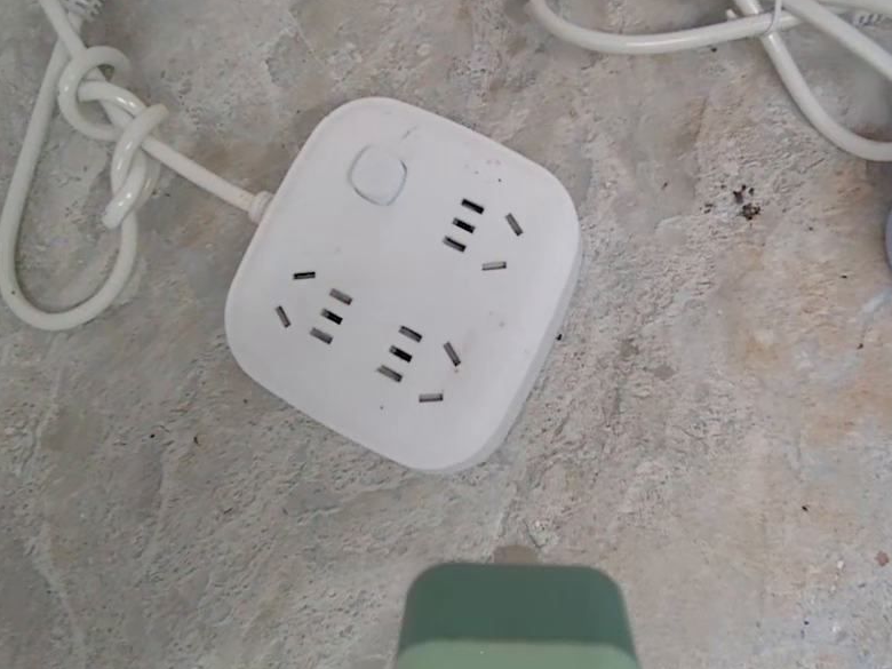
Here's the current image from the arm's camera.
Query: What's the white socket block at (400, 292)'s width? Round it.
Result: To fit around the white socket block at (400, 292), the fingers should spread 10 centimetres.
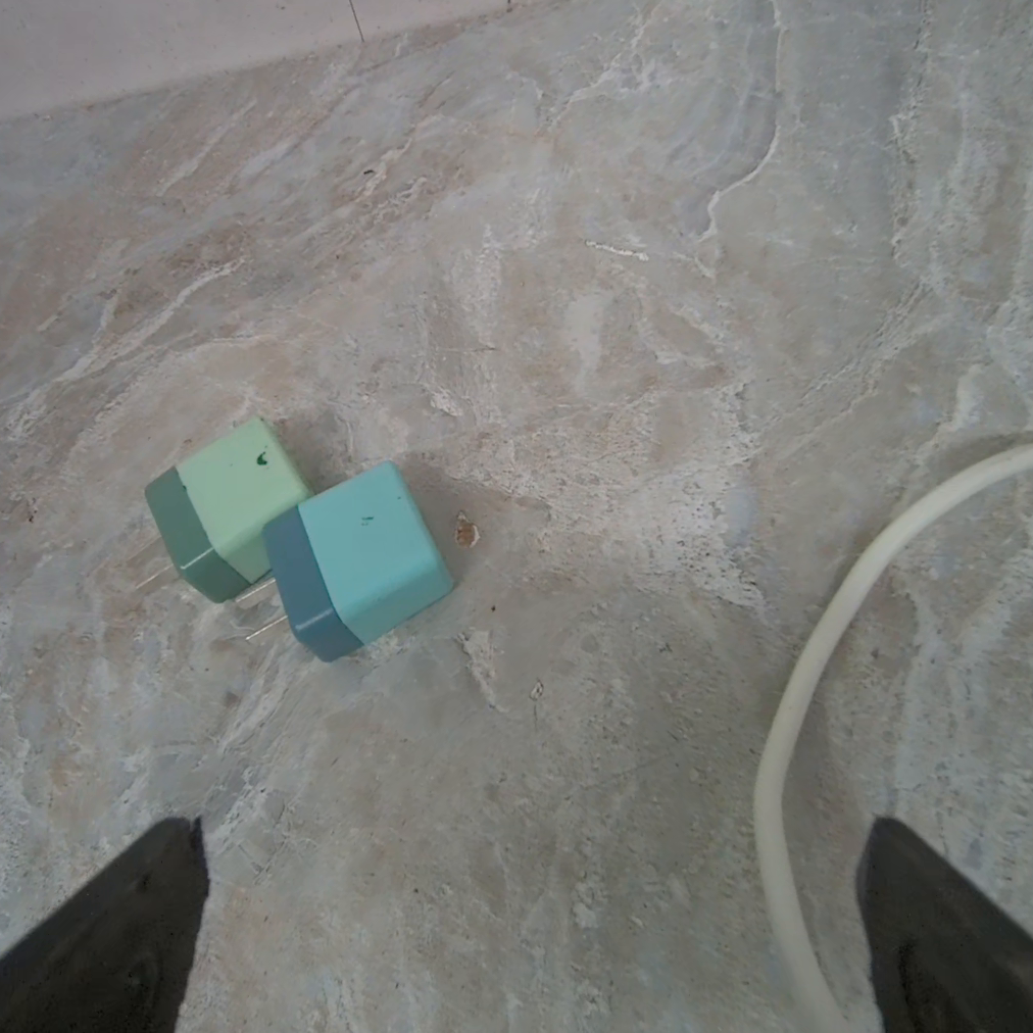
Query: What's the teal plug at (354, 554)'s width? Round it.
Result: To fit around the teal plug at (354, 554), the fingers should spread 5 centimetres.
